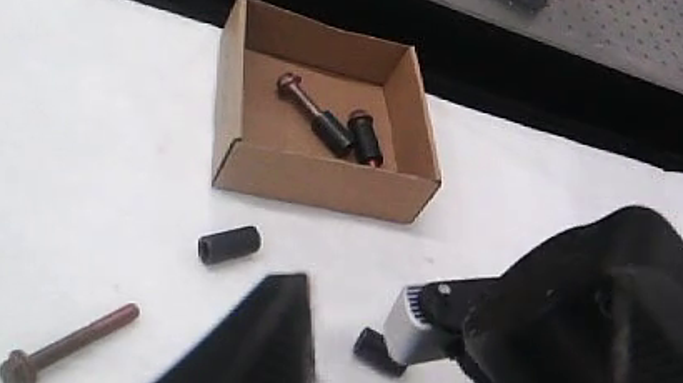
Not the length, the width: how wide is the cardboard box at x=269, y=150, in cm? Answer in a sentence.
In reality, the cardboard box at x=269, y=150 is 15.5 centimeters wide.

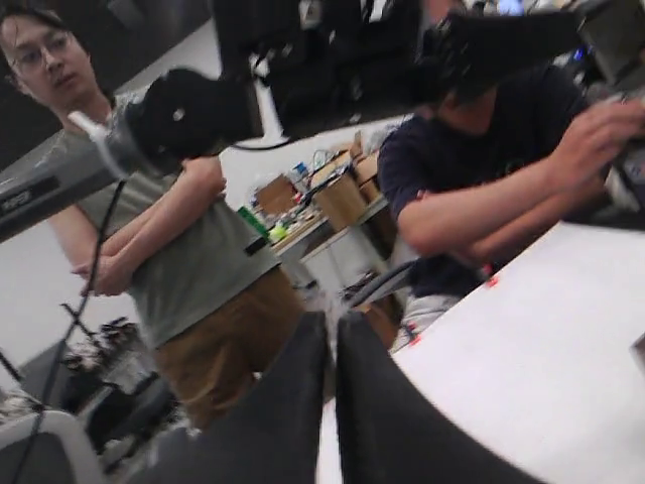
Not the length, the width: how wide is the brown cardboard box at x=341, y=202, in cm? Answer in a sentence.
In reality, the brown cardboard box at x=341, y=202 is 16.9 centimeters wide.

